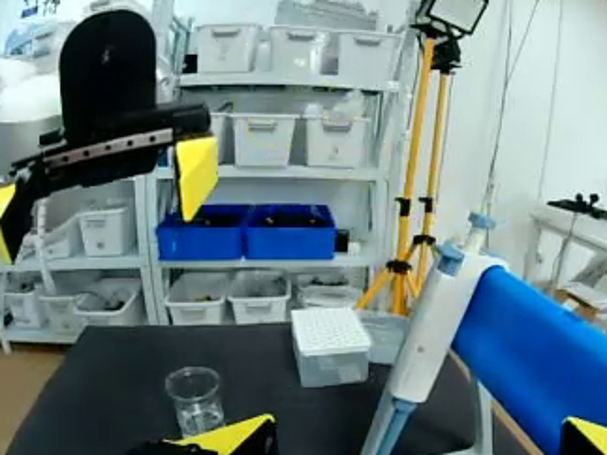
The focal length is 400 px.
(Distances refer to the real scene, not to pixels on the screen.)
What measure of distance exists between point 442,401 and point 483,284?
327 mm

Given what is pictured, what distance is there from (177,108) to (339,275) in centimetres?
221.5

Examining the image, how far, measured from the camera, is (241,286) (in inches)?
86.45

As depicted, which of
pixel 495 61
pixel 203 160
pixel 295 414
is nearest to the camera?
pixel 203 160

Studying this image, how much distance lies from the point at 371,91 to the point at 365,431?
1751 mm

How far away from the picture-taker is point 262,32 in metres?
1.780

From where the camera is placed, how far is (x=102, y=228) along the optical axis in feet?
6.003

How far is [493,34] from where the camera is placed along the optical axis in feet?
7.208

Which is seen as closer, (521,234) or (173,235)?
(173,235)

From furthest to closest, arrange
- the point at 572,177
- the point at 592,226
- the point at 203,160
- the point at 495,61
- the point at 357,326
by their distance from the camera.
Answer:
the point at 572,177 > the point at 495,61 > the point at 592,226 > the point at 357,326 > the point at 203,160

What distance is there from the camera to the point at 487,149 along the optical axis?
237.5cm

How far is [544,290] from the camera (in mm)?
2559

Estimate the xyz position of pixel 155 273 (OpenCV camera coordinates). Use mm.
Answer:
(-750, 198, 1874)

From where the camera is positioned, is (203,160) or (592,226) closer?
(203,160)

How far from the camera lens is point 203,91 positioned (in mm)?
2079

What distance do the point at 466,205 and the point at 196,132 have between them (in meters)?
2.487

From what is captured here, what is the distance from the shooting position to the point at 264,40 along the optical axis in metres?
1.821

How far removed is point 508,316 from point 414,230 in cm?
215.8

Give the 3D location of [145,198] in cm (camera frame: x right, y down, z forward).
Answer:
(-76.2, -15.5, 179.0)

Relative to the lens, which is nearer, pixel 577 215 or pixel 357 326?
pixel 357 326

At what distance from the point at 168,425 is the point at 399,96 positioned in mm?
1655

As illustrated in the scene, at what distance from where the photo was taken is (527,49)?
2229mm

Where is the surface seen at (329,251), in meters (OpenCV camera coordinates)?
(0.122, 0.108, 1.837)
